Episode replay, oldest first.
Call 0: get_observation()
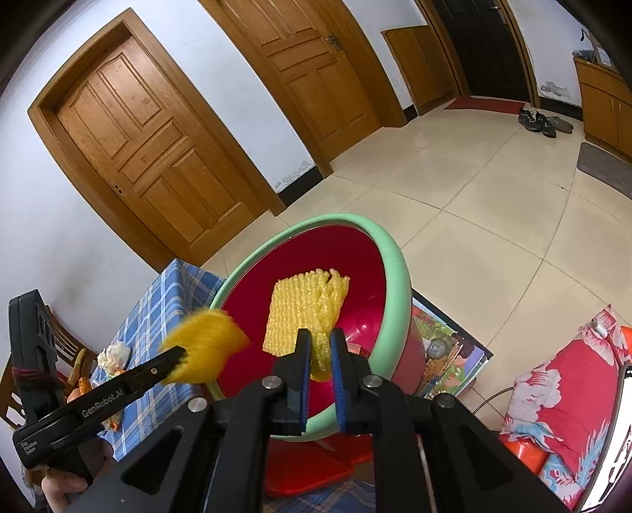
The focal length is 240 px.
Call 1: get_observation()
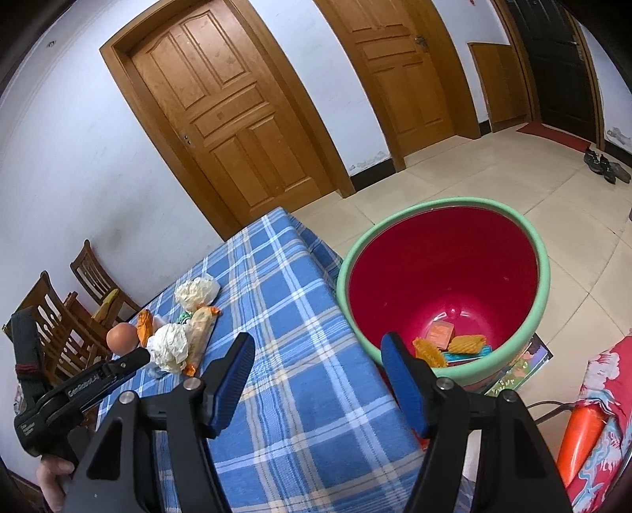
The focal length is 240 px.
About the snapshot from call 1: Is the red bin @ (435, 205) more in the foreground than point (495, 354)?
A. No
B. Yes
A
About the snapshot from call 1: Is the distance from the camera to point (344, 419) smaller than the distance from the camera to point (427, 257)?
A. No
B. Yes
B
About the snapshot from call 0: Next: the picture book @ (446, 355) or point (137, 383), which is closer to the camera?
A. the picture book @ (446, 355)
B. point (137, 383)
B
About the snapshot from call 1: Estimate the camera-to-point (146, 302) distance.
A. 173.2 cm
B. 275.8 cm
A
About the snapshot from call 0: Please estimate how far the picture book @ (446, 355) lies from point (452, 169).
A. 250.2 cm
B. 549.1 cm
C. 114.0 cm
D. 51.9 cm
C
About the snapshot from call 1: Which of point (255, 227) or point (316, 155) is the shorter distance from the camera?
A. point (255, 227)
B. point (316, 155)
A
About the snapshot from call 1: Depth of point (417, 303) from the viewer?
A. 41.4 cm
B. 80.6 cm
A
